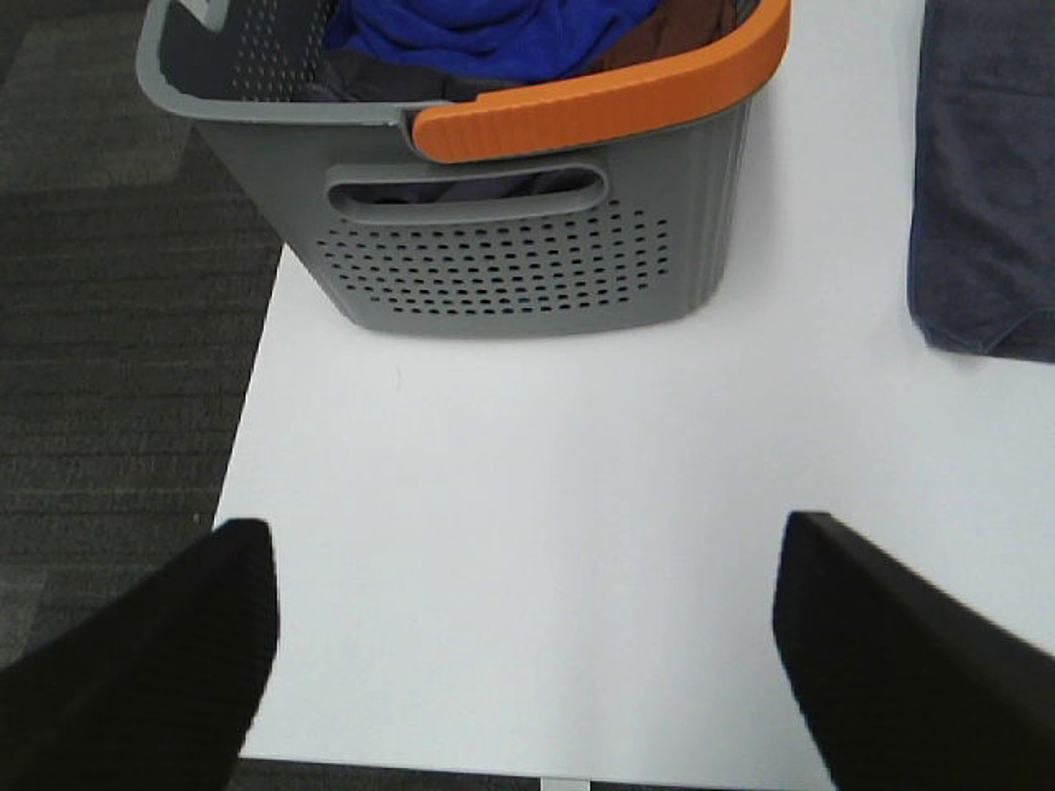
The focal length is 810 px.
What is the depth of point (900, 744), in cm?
8.8
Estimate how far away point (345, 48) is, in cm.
50.4
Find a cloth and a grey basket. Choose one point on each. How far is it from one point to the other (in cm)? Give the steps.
Cloth: pixel (503, 40), depth ≈ 52.8 cm
Grey basket: pixel (620, 251), depth ≈ 38.5 cm
Gap across the image ≈ 16.6 cm
Depth gap = 52.8 - 38.5 = 14.3 cm
Distance = √(gap across the image² + depth gap²) = √(16.6² + 14.3²) = 21.9 cm
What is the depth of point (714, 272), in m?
0.434
